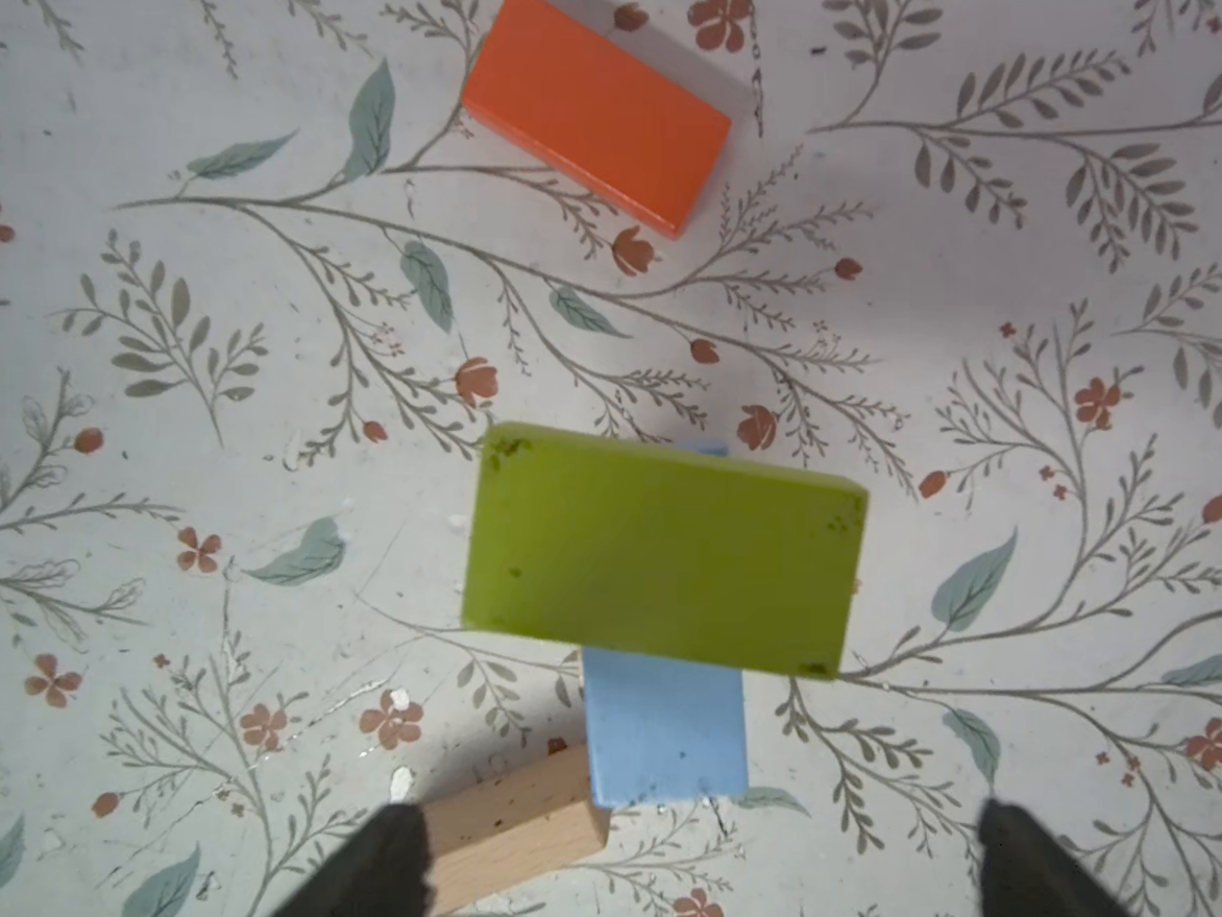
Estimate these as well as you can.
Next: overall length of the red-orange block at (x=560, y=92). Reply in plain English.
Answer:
Around 6.0 centimeters, longest side.
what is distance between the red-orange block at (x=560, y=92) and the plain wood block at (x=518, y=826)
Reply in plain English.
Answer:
16.9 centimeters
